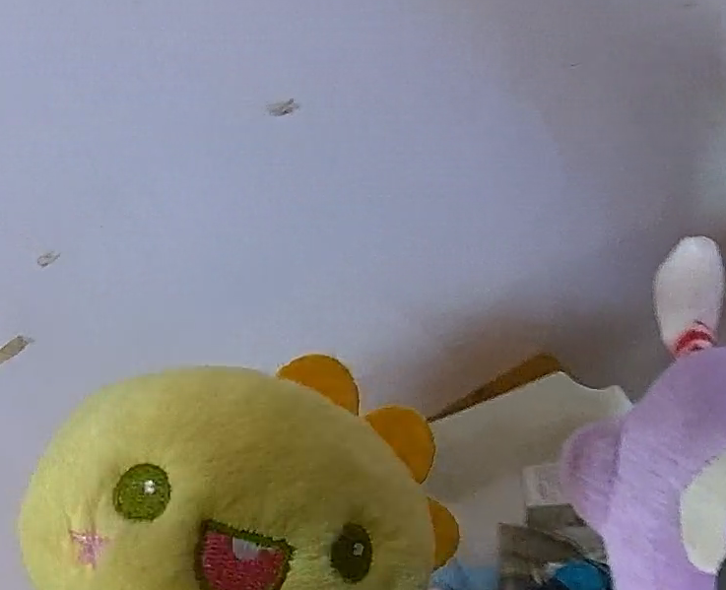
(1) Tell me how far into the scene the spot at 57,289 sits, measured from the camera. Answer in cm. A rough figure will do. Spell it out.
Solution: Twenty-nine centimetres
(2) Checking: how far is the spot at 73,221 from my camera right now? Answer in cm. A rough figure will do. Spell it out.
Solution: Twenty-eight centimetres
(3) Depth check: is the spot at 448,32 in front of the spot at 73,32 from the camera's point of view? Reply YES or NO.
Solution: NO
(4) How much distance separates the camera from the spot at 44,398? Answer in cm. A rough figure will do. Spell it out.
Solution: Thirty-one centimetres
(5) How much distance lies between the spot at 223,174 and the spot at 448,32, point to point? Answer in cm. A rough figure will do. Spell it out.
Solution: Fifteen centimetres
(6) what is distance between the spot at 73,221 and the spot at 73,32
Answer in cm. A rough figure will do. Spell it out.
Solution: Ten centimetres
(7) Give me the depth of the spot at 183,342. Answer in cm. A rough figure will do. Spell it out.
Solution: Thirty-three centimetres
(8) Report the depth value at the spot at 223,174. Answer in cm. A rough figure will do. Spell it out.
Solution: Thirty centimetres
